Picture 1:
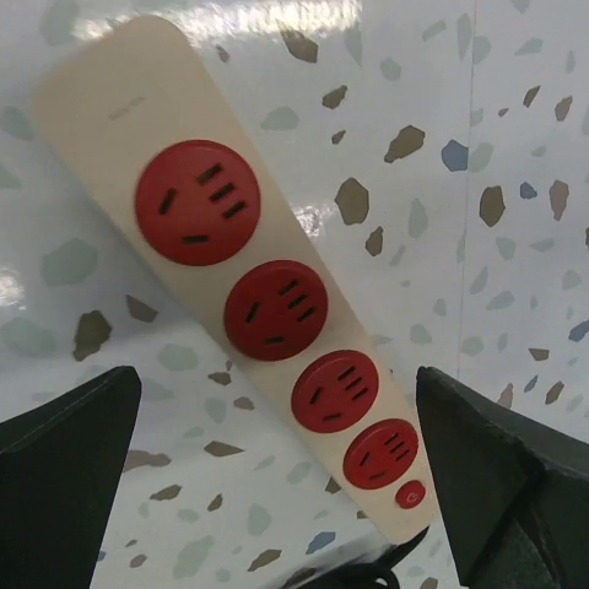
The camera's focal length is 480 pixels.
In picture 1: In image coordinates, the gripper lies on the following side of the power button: left.
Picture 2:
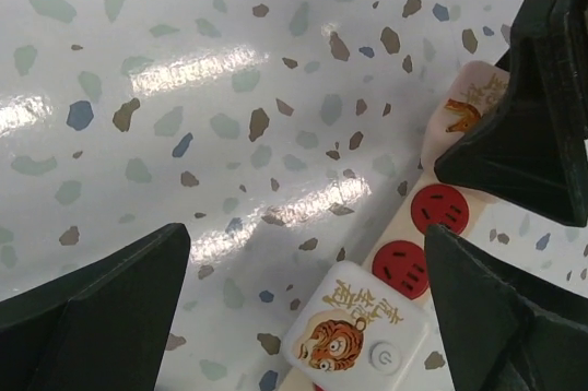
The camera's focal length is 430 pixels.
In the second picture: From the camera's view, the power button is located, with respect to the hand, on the right.
